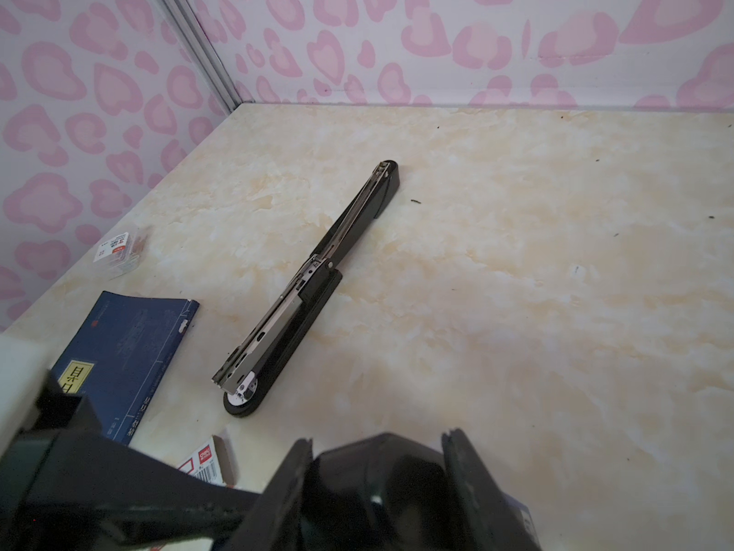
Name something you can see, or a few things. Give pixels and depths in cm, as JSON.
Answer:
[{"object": "black stapler", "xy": [309, 286], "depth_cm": 29.7}, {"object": "blue book", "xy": [128, 343], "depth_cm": 34.1}]

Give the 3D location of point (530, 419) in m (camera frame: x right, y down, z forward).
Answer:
(0.110, 0.091, 0.205)

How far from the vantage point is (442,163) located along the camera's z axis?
1.219ft

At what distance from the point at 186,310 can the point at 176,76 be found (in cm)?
51.4

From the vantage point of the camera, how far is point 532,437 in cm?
19.9

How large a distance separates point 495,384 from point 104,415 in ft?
1.160

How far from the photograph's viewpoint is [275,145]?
513 mm

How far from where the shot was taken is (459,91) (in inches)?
17.44

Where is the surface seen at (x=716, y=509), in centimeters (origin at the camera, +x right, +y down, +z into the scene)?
(18.7, 11.7, 15.8)

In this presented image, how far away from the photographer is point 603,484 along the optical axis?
0.177 metres

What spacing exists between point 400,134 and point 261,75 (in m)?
0.366

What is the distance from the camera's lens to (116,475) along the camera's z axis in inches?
3.80

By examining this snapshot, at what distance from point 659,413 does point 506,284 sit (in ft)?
0.402

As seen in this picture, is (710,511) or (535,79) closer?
(710,511)

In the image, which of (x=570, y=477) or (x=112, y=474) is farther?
(x=570, y=477)

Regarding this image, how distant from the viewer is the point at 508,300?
25.5cm

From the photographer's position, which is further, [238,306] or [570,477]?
[238,306]

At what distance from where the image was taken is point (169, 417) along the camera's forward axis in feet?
0.950
